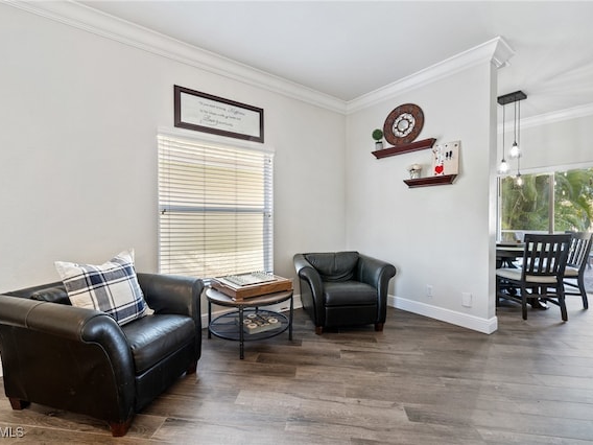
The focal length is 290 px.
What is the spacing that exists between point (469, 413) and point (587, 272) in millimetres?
4631

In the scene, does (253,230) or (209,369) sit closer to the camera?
(209,369)

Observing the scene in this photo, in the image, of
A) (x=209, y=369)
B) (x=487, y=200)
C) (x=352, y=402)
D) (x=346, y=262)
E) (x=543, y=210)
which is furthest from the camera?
(x=543, y=210)

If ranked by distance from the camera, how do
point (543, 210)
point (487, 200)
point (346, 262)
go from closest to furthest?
point (487, 200)
point (346, 262)
point (543, 210)

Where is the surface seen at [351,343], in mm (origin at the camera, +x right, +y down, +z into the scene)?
(487, 1085, 2615)

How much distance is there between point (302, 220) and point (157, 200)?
1.73 metres

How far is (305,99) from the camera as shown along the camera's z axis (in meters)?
3.66

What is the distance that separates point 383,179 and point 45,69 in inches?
137

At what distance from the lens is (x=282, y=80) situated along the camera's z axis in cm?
340

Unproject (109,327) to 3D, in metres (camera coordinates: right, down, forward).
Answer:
(-0.91, 0.51, 1.36)

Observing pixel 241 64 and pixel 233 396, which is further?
pixel 241 64

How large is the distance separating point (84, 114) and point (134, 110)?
38cm

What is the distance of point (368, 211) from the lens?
12.9 ft

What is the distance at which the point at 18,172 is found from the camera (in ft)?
6.49

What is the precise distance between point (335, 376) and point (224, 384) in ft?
2.53

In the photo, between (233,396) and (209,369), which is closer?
(233,396)

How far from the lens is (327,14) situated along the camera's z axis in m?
2.33

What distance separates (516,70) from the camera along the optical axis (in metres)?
3.28

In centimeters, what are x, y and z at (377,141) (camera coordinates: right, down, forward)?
(103, -104, 373)

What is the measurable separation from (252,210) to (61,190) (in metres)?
1.70

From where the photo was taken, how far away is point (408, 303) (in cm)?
353

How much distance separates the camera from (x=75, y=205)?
2191 mm

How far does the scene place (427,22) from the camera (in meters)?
2.45
